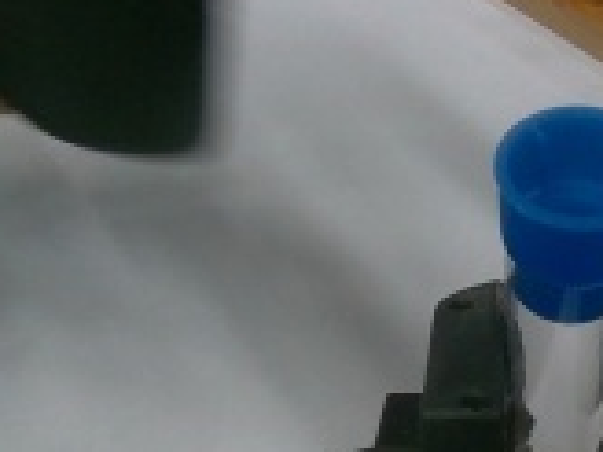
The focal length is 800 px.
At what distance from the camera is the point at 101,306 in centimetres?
26.9

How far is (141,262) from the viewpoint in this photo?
28.0 centimetres

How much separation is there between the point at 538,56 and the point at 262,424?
0.190 metres

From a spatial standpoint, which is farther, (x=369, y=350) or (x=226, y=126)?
(x=226, y=126)

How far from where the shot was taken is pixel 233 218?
0.287 meters

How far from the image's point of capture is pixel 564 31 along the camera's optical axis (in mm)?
323

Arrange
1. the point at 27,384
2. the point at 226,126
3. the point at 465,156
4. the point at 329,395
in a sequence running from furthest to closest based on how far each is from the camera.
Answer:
the point at 226,126 → the point at 465,156 → the point at 27,384 → the point at 329,395

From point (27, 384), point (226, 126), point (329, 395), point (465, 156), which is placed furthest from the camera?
point (226, 126)

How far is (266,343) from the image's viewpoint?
245 mm

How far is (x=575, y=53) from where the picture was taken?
319mm

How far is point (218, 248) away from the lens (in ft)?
0.910

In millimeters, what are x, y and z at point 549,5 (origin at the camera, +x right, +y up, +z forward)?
(102, 91, 325)

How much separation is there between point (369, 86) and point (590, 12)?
0.302ft

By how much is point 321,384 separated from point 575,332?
0.157 meters

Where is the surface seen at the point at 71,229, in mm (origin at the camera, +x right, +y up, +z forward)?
(-76, -2, 298)

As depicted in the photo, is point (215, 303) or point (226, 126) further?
point (226, 126)

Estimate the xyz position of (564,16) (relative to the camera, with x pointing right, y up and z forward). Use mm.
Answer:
(106, 86, 319)

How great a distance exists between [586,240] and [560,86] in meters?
0.257

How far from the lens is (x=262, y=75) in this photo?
1.127 feet

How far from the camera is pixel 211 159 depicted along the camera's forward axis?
31.1cm

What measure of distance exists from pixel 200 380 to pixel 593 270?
18.4cm

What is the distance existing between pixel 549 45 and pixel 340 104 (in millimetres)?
90

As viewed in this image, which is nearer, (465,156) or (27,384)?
(27,384)
